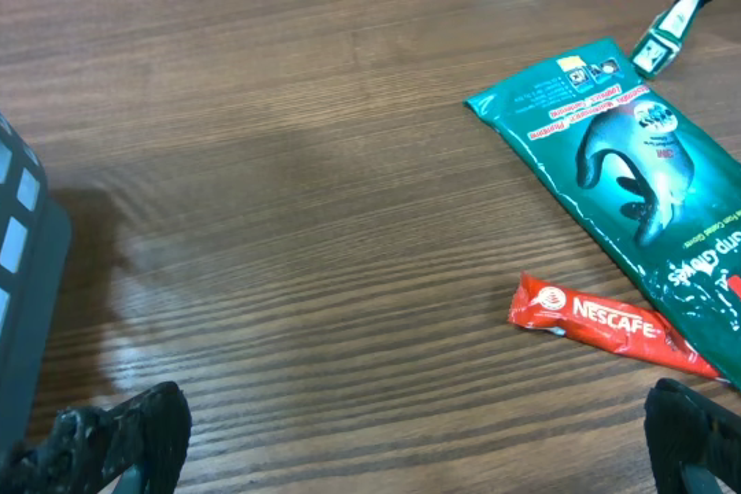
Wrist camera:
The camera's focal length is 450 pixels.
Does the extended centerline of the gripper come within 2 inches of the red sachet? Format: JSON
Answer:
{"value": false}
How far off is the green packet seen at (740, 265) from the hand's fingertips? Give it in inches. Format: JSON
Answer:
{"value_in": 10.0}
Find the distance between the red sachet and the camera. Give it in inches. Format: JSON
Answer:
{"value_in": 9.6}
